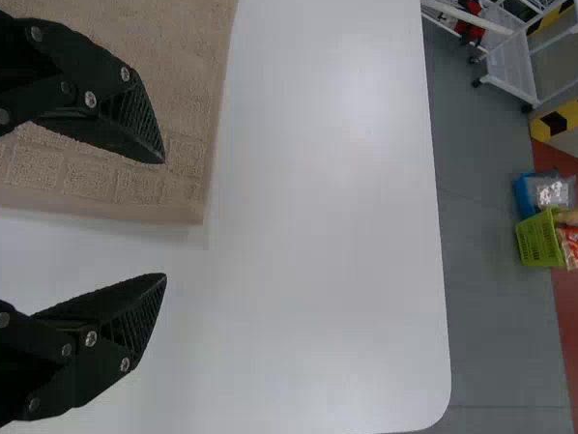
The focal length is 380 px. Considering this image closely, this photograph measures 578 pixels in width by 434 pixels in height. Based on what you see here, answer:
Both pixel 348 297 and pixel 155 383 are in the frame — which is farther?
pixel 348 297

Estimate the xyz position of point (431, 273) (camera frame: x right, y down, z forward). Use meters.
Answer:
(0.129, 0.051, 0.341)

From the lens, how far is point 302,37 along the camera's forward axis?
35.2cm

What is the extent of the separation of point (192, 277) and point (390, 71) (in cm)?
29.1

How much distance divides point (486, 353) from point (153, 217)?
61.56 inches

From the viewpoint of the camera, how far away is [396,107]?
1.248 ft

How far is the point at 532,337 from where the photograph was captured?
1.58m

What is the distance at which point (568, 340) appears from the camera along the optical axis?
1.69 meters

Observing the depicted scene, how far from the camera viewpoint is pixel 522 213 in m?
1.77

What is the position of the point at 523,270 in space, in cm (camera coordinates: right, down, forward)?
(105.9, 24.1, 167.8)

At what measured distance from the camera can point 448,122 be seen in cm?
172.9

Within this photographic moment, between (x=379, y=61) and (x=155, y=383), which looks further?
(x=379, y=61)

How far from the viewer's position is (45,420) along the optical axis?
0.20 meters

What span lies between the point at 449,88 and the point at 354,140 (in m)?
1.72

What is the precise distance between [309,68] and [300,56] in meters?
0.01

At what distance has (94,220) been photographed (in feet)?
0.78

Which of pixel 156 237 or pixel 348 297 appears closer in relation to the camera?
pixel 156 237
